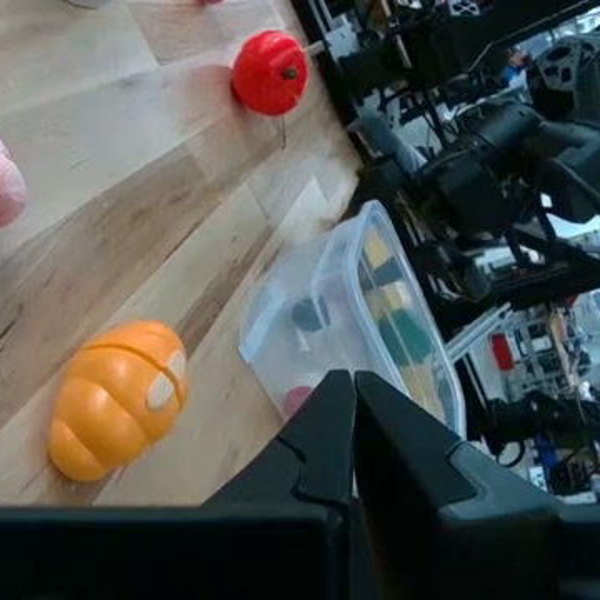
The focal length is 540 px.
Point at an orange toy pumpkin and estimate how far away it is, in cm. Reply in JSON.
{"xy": [120, 399], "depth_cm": 18.8}
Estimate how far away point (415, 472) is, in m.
0.066
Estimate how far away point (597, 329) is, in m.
4.212
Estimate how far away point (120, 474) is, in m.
0.211
